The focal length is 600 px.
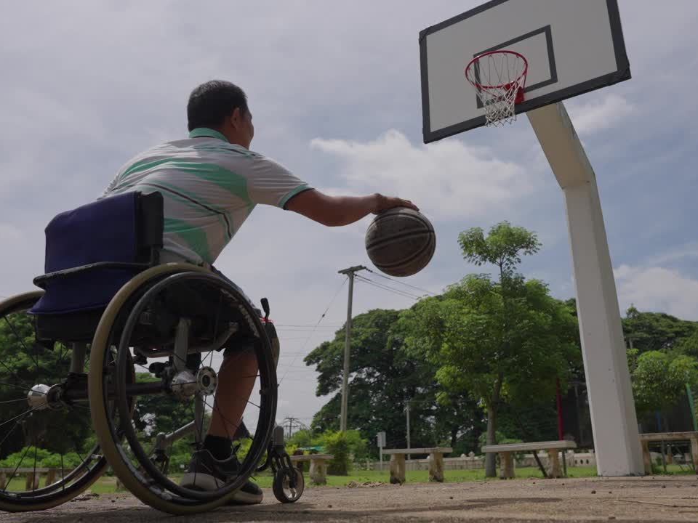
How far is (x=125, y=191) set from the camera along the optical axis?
2.25 meters

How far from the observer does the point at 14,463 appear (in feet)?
22.2

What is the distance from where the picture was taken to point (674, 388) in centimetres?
1407

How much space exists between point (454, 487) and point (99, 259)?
3.07 metres

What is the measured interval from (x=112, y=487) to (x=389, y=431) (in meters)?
31.3

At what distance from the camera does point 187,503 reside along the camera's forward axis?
1783 mm

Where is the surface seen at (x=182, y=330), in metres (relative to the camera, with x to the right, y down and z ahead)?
(-0.56, 0.23, 2.05)

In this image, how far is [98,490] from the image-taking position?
8.42 meters

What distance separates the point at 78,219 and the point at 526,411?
3655 cm

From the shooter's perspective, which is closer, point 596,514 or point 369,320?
point 596,514

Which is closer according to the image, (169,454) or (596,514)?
(596,514)

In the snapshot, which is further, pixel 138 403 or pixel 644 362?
pixel 644 362

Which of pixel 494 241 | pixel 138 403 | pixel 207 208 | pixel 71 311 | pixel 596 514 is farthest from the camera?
pixel 494 241

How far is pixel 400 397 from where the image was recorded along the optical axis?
41605 millimetres

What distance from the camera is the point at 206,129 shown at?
2.68m

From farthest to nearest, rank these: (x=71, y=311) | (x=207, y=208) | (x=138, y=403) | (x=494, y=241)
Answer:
(x=494, y=241) > (x=138, y=403) > (x=207, y=208) > (x=71, y=311)

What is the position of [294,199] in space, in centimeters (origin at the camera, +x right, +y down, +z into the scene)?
(-21, -24, 237)

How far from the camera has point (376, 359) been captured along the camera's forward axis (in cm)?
4247

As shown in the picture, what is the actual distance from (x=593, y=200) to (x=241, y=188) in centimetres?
631

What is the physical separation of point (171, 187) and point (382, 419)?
39.7 metres

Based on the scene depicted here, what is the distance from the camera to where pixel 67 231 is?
2.11 meters

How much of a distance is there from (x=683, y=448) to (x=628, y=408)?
25289 millimetres

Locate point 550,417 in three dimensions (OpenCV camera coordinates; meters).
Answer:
(12.22, 9.47, 36.34)
